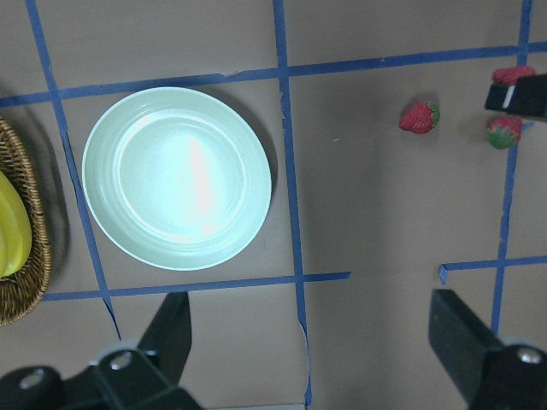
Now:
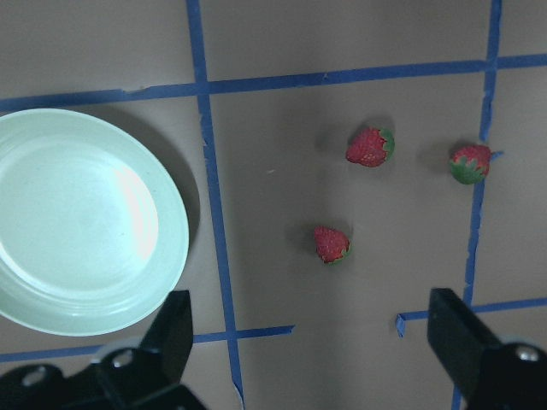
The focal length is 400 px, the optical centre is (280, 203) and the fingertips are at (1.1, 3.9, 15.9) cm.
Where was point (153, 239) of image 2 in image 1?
[241, 194]
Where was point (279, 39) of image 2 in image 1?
[345, 32]
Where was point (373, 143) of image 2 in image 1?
[422, 113]
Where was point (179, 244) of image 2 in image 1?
[262, 198]
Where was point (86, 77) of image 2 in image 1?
[194, 64]
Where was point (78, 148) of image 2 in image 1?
[185, 119]
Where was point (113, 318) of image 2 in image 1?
[208, 257]
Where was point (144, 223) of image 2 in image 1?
[234, 181]
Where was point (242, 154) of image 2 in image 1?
[313, 125]
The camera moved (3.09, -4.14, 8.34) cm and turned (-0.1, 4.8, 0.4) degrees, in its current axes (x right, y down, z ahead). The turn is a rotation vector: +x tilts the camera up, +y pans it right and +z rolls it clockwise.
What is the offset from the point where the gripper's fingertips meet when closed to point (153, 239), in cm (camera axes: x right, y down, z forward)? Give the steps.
Match in image 1: (241, 194)
Lens distortion: small
With the camera's turn undone = (241, 194) rotated by (0.1, -4.8, -0.4) degrees = (207, 194)
Parallax in x = 207 - 153 = 54 px
Pixels from centre = 207 - 280 = -73 px
Depth = (focal length * move right - pixels from centre * move ahead) / parallax = (400 * 3.09 - (-73) * 8.34) / 54 = (1236 - (-608.82)) / 54 = 1844.82 / 54 = 34.2 cm
Right of the camera = (x - centre x) * depth / focal length = (153 - 280) * 34.2 / 400 = -10.9 cm
Down from the camera = (y - centre y) * depth / focal length = (239 - 203) * 34.2 / 400 = 3.1 cm
Offset = (right, down, depth) - fingertips = (-10.9, 3.1, 34.2) - (1.1, 3.9, 15.9) = (-12.0, -0.8, 18.3) cm
Between the fingers? no
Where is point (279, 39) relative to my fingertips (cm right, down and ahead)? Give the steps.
Match in image 1: (345, 32)
Lens distortion: small
With the camera's turn undone = (345, 32) rotated by (0.1, -4.8, -0.4) degrees = (310, 33)
Parallax in x = 310 - 279 = 31 px
Pixels from centre = 310 - 280 = 30 px
Depth = (focal length * move right - pixels from centre * move ahead) / parallax = (400 * 3.09 - 30 * 8.34) / 31 = (1236 - 250.2) / 31 = 985.8 / 31 = 31.8 cm
Right of the camera = (x - centre x) * depth / focal length = (279 - 280) * 31.8 / 400 = -0.1 cm
Down from the camera = (y - centre y) * depth / focal length = (39 - 203) * 31.8 / 400 = -13.0 cm
Offset = (right, down, depth) - fingertips = (-0.1, -13.0, 31.8) - (1.1, 3.9, 15.9) = (-1.2, -16.9, 15.9) cm
Between the fingers? no
